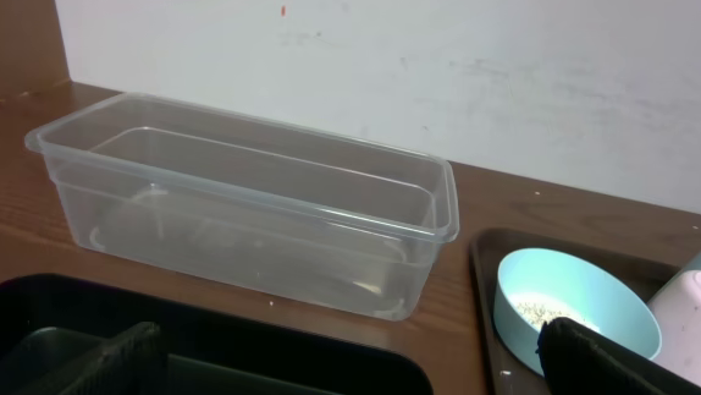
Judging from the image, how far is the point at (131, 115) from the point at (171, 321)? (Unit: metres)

0.229 m.

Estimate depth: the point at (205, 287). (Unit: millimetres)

320 mm.

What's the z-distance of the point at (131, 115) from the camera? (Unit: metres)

0.385 m.

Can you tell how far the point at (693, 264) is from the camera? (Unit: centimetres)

33.7 cm.

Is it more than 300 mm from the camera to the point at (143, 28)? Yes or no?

Yes.

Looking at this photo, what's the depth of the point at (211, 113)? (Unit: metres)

0.387 m.

